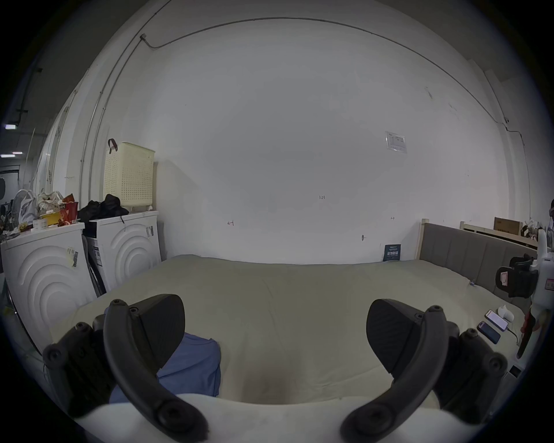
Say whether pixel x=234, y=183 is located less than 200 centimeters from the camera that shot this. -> yes
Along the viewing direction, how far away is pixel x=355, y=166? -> ~106.9 centimeters
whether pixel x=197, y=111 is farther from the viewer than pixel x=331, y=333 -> yes
